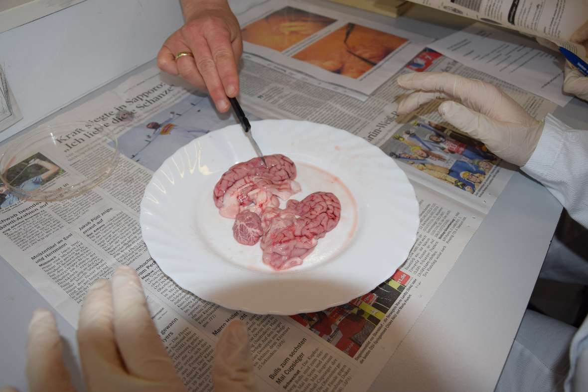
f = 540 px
[request] Do you think the white latex glove at pixel (477,112) or the white ceramic plate at pixel (241,265) is closer to the camera? Use a full sentence.
[reply] Looking at the white latex glove at pixel (477,112) and the white ceramic plate at pixel (241,265), the camera sits closer to the white ceramic plate.
[request] What's your best estimate of how long the white ceramic plate at pixel (241,265) is (cm)? No need to be exact. Use a full sentence.
[reply] Based on the photo, the length of the white ceramic plate at pixel (241,265) is estimated at 25 centimeters.
[request] The brain hemisphere at pixel (255,185) width (cm)? No need to be exact. Tell me briefly.
[reply] The brain hemisphere at pixel (255,185) is roughly 5 centimeters across.
